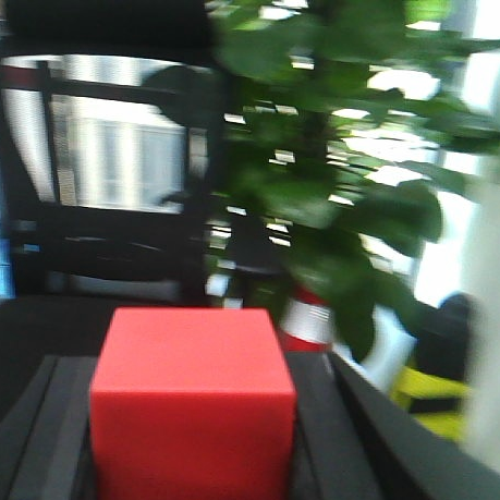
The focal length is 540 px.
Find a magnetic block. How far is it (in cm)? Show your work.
Location: (192, 394)
Edges: (90, 415), (293, 415)
Size in the image = 293 − 90 = 203 px
Physical size ≈ 3.1 cm
Depth = focal length × physical size / size in the image = 540 × 3.1 / 203 = 8.2 cm
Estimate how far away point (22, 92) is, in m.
1.16
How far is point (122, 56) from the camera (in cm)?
106.4
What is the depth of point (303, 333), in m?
1.20
